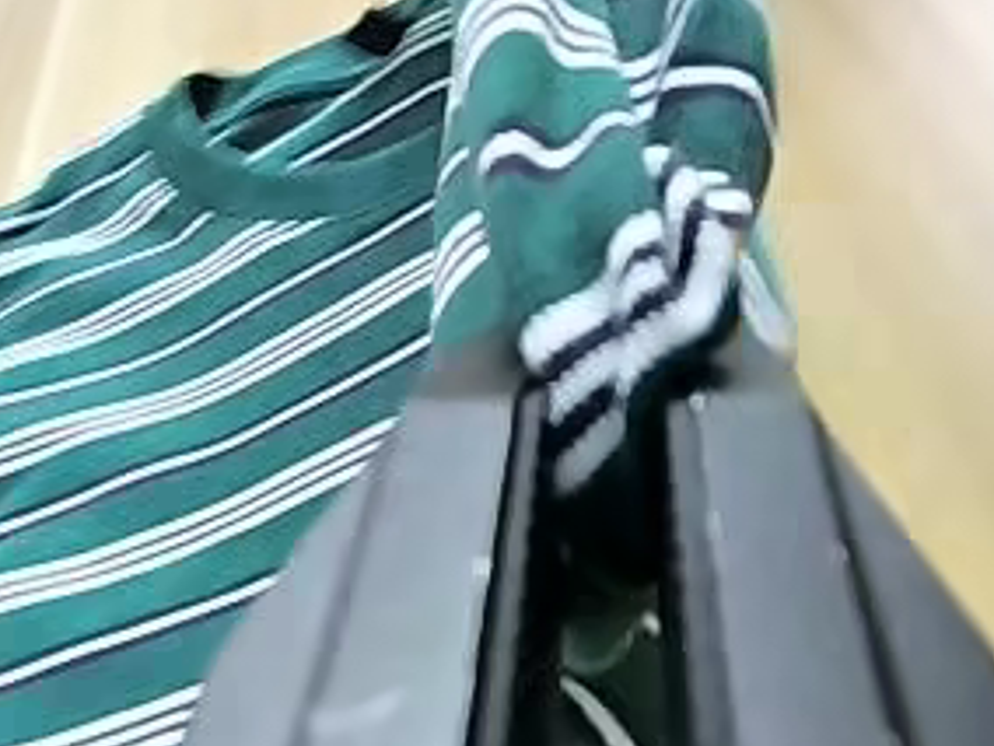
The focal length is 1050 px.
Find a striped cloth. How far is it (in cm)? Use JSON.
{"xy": [610, 75], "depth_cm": 10.1}
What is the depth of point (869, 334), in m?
0.166
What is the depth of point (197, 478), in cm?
21.0
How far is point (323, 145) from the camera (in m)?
0.256
